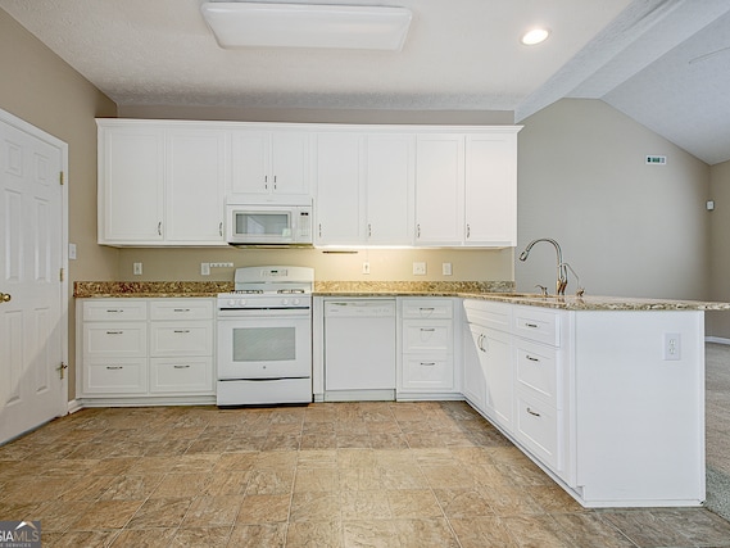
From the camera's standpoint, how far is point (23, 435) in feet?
9.59

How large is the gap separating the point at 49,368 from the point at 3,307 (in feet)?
2.20

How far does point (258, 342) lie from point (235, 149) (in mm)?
1708

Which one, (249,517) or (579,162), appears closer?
(249,517)

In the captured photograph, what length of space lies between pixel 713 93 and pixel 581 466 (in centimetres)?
594

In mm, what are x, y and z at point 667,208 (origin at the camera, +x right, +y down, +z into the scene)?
(4802, -1037, 6932)

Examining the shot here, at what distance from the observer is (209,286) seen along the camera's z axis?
4.21 meters

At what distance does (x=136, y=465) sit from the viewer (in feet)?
8.09

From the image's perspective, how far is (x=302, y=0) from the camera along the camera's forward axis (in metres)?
2.58

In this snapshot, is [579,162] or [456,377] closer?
[456,377]

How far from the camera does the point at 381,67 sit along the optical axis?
11.3ft

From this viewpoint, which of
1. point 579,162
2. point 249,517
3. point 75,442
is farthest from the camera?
point 579,162

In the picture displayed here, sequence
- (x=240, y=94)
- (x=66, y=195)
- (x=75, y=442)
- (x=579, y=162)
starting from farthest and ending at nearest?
(x=579, y=162), (x=240, y=94), (x=66, y=195), (x=75, y=442)

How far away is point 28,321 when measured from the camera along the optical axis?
9.73 feet

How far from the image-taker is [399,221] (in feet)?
13.2

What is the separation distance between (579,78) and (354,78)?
9.91 feet

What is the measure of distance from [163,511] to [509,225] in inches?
135

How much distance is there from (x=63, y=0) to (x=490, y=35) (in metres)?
2.66

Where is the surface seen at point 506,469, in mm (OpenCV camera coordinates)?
(764, 1056, 2375)

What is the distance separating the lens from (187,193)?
3.88m

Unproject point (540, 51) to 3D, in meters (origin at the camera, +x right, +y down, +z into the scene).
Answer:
(1.29, -1.62, 3.21)

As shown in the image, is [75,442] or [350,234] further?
[350,234]

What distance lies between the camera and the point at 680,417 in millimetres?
1953
